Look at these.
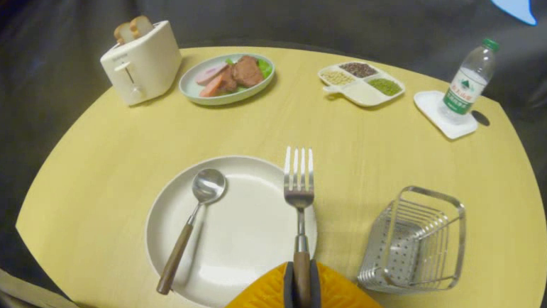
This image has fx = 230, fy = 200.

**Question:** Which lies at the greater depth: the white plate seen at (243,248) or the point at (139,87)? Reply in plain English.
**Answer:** Of the white plate seen at (243,248) and the point at (139,87), the more distant from the viewpoint is the point at (139,87).

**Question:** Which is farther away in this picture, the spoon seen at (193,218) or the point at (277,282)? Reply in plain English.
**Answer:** Of the spoon seen at (193,218) and the point at (277,282), the one with the larger depth is the spoon seen at (193,218).

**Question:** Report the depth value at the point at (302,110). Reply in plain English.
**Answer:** Relative to the camera, the point at (302,110) sits at a depth of 42.1 centimeters.

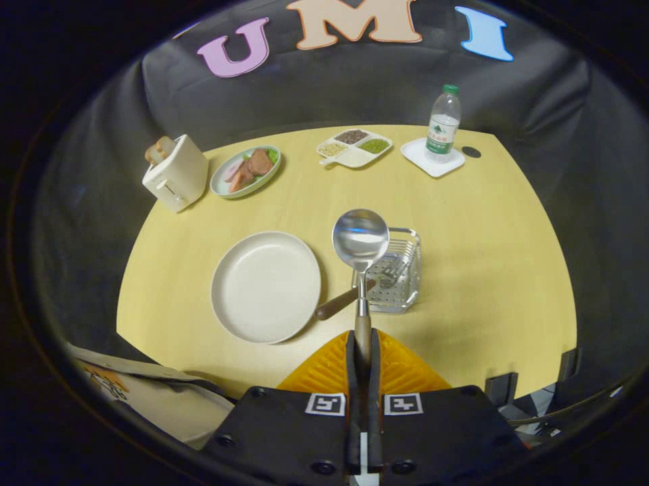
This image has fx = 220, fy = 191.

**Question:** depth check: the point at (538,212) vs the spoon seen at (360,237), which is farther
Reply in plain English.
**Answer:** Between the spoon seen at (360,237) and the point at (538,212), the one that lies farther from the camera is the point at (538,212).

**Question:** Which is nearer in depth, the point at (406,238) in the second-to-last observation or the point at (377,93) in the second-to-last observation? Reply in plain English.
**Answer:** Looking at the point at (406,238) in the second-to-last observation and the point at (377,93) in the second-to-last observation, what sits nearer the lens is the point at (406,238) in the second-to-last observation.

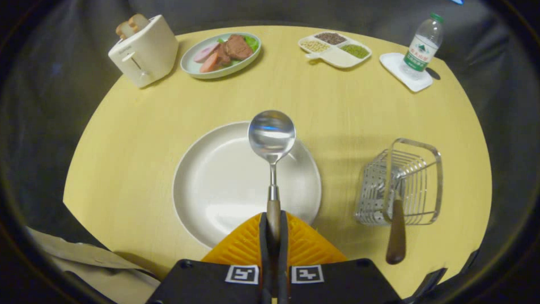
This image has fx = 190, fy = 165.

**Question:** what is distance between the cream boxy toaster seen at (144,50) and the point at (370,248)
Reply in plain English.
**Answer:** The distance separating the cream boxy toaster seen at (144,50) and the point at (370,248) is roughly 64.0 centimeters.

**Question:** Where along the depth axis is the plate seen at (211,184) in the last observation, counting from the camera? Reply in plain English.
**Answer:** The plate seen at (211,184) in the last observation sits 27.2 centimeters from the camera.

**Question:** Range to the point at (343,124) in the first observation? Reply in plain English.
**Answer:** The point at (343,124) in the first observation has a depth from the camera of 38.7 centimeters.

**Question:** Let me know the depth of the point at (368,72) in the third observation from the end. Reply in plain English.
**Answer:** The point at (368,72) in the third observation from the end has a depth from the camera of 47.6 centimeters.

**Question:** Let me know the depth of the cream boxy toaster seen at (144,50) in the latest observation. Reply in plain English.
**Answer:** The cream boxy toaster seen at (144,50) in the latest observation lies at roughly 30.2 centimeters from the camera.

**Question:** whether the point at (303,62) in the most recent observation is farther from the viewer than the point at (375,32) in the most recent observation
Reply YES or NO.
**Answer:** NO

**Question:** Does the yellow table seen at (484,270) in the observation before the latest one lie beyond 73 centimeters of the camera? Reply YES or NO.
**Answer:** NO

